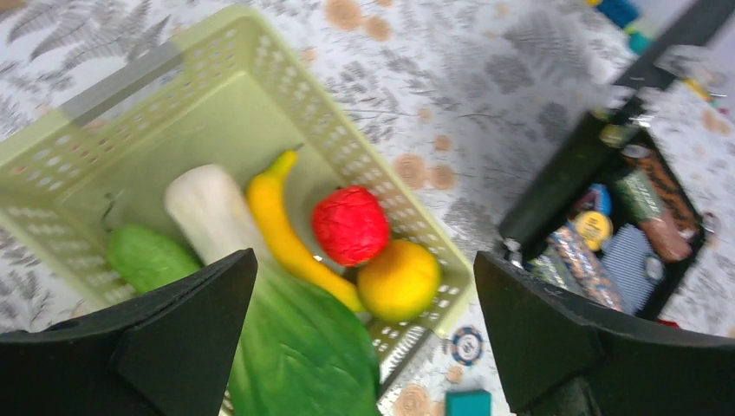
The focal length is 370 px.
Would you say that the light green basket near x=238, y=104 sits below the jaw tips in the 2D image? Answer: no
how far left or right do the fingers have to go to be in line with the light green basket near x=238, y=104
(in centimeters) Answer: 12 centimeters left
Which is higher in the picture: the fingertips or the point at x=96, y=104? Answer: the point at x=96, y=104
